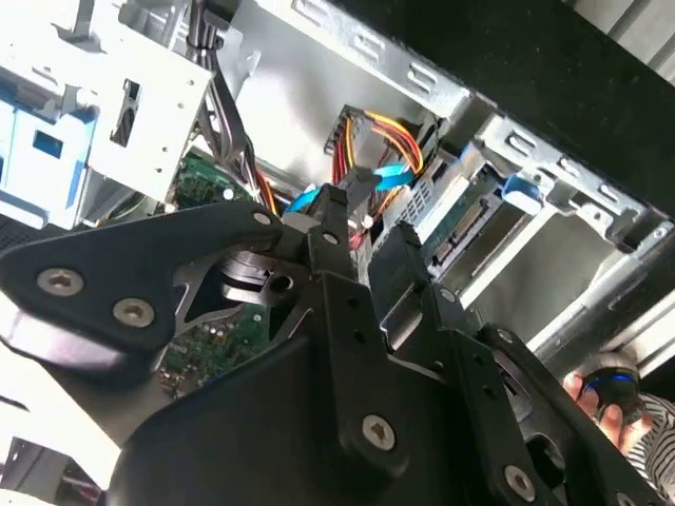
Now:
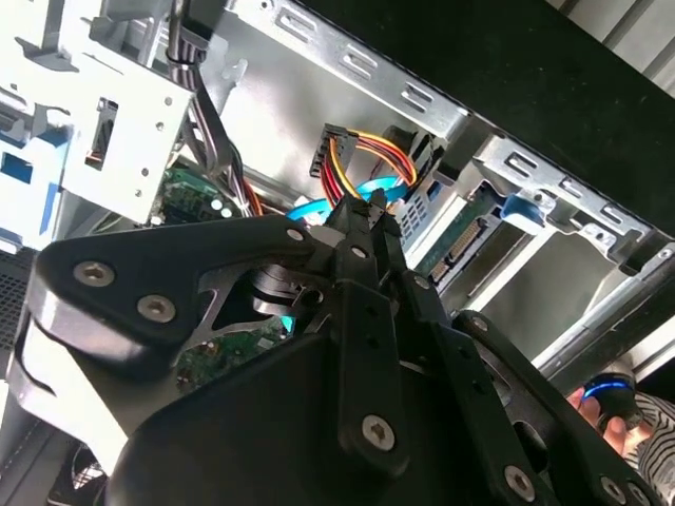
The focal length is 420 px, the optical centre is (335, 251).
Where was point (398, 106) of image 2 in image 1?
[404, 87]
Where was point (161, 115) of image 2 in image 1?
[183, 95]
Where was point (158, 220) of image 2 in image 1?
[172, 208]
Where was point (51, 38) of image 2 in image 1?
[82, 26]
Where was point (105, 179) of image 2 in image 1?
[129, 156]
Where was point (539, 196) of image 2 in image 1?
[538, 176]
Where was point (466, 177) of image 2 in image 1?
[469, 160]
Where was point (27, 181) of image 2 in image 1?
[57, 156]
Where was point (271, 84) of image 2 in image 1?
[282, 77]
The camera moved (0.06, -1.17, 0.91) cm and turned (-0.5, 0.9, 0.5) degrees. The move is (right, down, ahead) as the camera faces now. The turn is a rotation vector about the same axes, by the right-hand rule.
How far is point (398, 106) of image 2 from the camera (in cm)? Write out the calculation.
Same point in image 1: (404, 87)
Lens distortion: small
With the camera's turn undone = (404, 87) rotated by (0.5, -0.9, -0.5) degrees = (396, 83)
Parallax in y = 83 - 106 = -23 px
Pixels from centre = 83 - 251 = -168 px
Depth = (focal length · move down - pixels from centre · move ahead) / parallax = (420 · (-1.17) - (-168) · 0.91) / (-23) = (-491.4 - (-152.88)) / (-23) = -338.52 / (-23) = 14.7 cm
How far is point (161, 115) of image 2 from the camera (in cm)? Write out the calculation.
Same point in image 1: (183, 95)
Lens distortion: small
With the camera's turn undone = (183, 95) rotated by (0.5, -0.9, -0.5) degrees = (174, 91)
Parallax in y = 91 - 115 = -24 px
Pixels from centre = 91 - 251 = -160 px
Depth = (focal length · move down - pixels from centre · move ahead) / parallax = (420 · (-1.17) - (-160) · 0.91) / (-24) = (-491.4 - (-145.6)) / (-24) = -345.8 / (-24) = 14.4 cm
